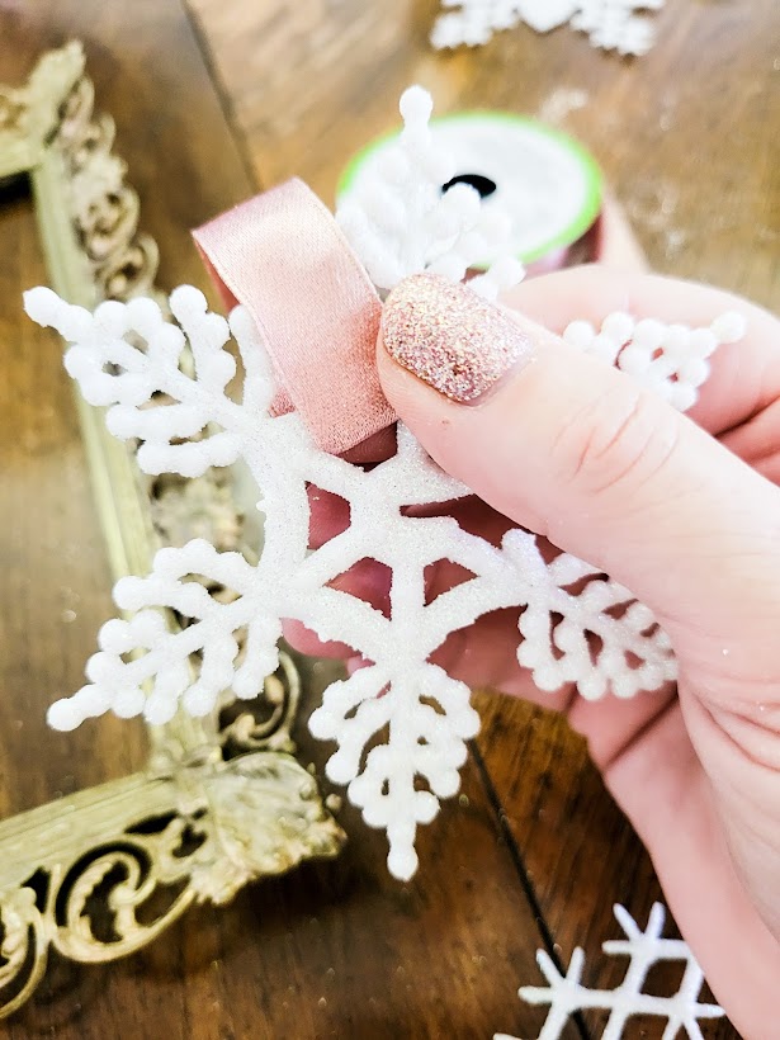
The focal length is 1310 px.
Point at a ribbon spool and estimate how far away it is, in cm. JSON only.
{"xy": [513, 180], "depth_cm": 33.4}
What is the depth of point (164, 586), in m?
0.23
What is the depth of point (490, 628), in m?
0.30
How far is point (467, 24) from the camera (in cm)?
41.5
